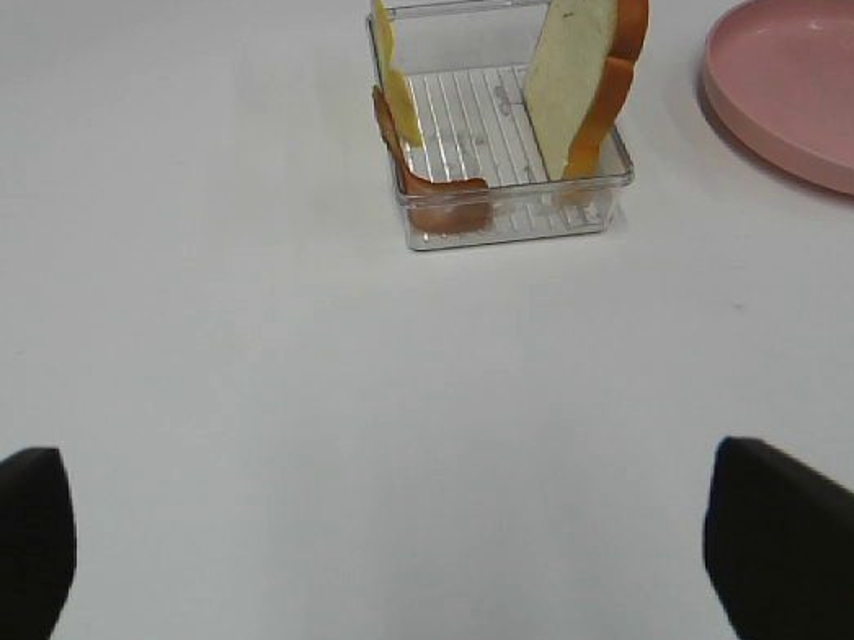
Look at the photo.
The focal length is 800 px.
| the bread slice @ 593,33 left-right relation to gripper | Right |
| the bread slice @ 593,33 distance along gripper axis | 0.364 meters |
